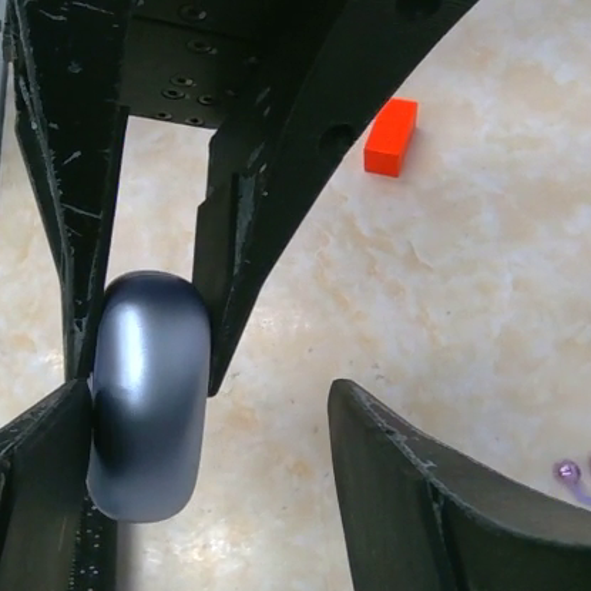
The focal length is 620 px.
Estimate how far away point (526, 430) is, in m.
0.34
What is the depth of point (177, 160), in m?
0.48
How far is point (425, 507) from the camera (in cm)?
8.0
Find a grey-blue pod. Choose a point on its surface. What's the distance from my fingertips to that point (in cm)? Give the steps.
Where the fingertips would meet: pixel (211, 397), depth: about 14.9 cm
Grey-blue pod: pixel (150, 375), depth: about 13.7 cm
Ahead = object depth - fingertip depth = 13.7 - 14.9 = -1.2 cm
Right of the fingertips: about -1.3 cm
Down from the fingertips: about -0.6 cm
Total distance = sqrt(ahead^2 + right^2 + down^2) = sqrt((-1.2)^2 + (-1.3)^2 + (-0.6)^2) = 1.9 cm
